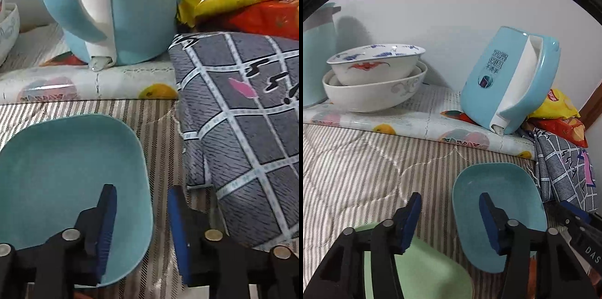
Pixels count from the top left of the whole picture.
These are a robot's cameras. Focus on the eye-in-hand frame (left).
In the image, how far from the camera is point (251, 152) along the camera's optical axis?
0.423 feet

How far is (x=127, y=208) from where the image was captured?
169 mm

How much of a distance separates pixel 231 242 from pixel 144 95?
0.17 metres

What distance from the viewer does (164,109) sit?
22.8 centimetres

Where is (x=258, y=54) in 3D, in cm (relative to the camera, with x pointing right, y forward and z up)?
(9.3, 16.6, 7.9)

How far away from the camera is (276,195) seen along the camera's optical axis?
116 millimetres

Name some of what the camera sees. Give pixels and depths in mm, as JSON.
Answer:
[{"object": "teal square plate", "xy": [63, 184], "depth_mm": 186}, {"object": "folded grey checked cloth", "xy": [286, 122], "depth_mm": 161}]

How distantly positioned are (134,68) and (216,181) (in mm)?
138

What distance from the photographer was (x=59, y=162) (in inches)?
7.59

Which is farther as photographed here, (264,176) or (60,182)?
(60,182)

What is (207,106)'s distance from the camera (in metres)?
0.15

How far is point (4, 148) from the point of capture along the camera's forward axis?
18.2 cm

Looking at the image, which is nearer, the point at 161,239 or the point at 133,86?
the point at 161,239

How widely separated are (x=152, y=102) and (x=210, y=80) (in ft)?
0.28

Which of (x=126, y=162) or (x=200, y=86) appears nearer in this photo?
(x=200, y=86)

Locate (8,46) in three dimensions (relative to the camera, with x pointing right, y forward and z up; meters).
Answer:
(-0.201, 0.255, 0.143)

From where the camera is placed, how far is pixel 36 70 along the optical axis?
0.810ft

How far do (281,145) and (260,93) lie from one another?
1.84 inches
